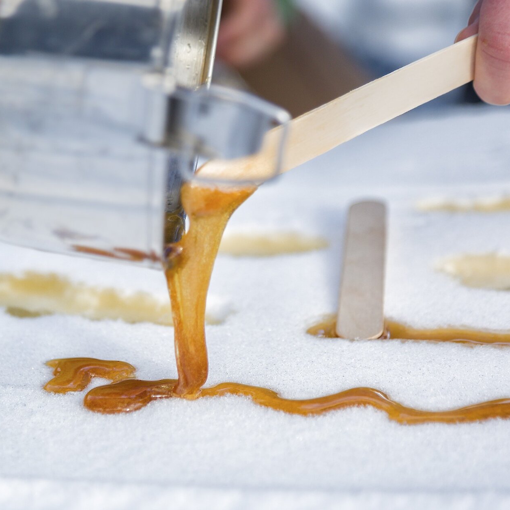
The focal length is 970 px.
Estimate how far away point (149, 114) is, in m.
0.289
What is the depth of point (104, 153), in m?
0.294
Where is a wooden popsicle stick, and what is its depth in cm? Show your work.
Pixel: (355, 113)
Endpoints: (205, 178), (473, 54)
Size in pixels = sqrt((473 - 205)**2 + (178 - 54)**2) = 295 px
True size ~ 10.5 cm
Depth = focal length * true size / size in pixels = 970 * 10.5 / 295 = 34.5 cm
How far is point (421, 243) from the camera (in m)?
0.432
